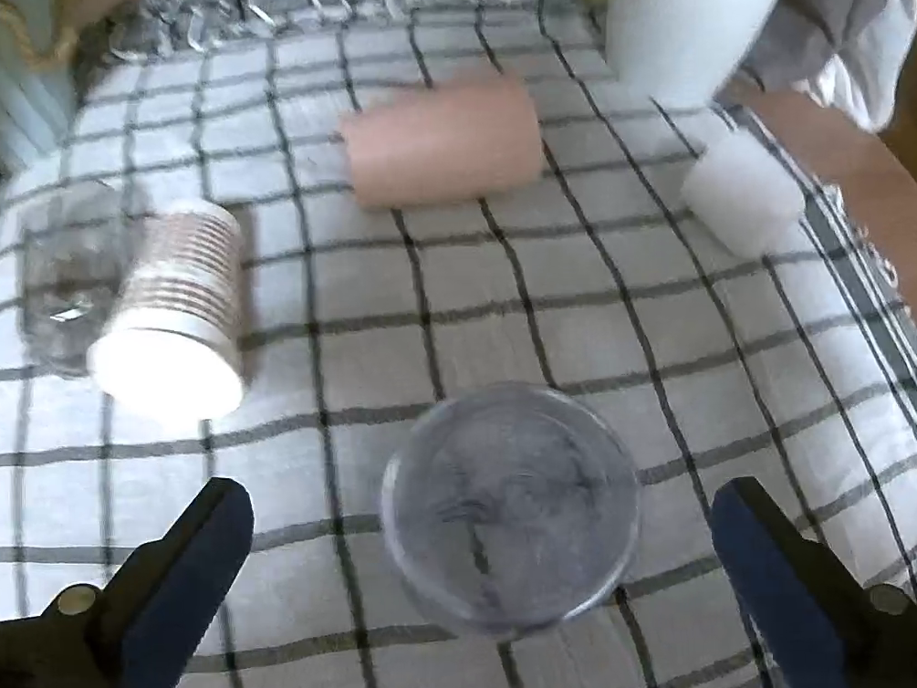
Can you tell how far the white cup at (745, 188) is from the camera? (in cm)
I'd estimate 30.9 cm.

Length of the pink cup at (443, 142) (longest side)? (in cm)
Around 10.8 cm, longest side.

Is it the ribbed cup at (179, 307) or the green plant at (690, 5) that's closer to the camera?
It looks like the ribbed cup is nearer.

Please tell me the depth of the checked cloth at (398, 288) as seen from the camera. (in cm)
I'd say 30.5 cm.

